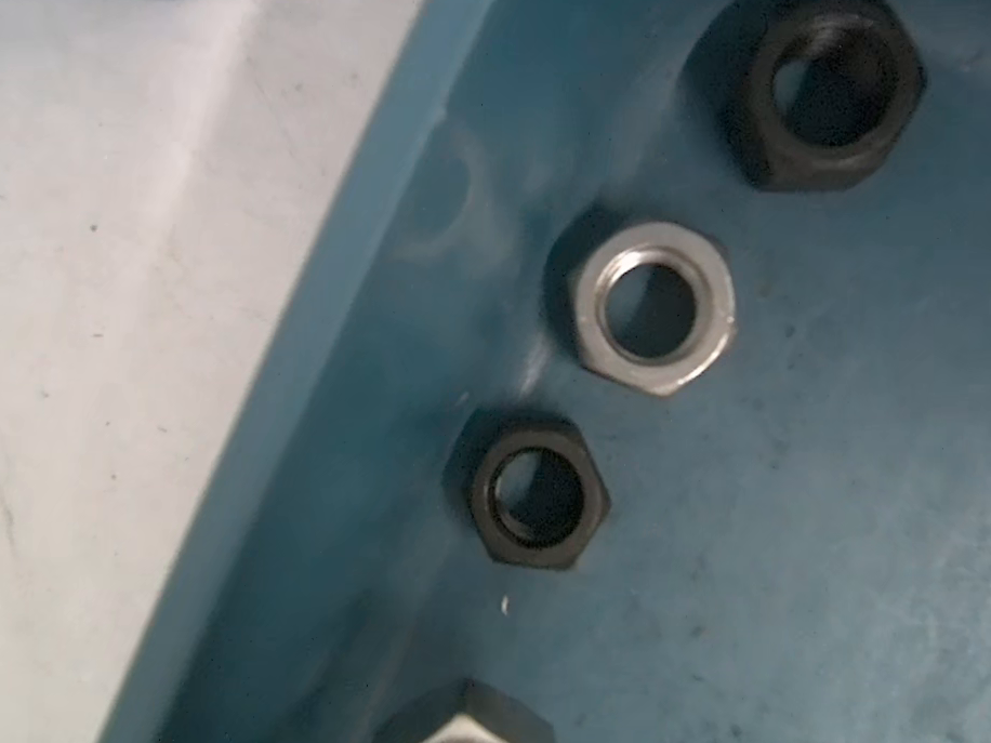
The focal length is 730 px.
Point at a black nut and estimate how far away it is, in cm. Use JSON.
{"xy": [815, 143], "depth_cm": 10.8}
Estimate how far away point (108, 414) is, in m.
0.130
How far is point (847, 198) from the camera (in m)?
0.109
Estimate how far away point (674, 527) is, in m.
0.117
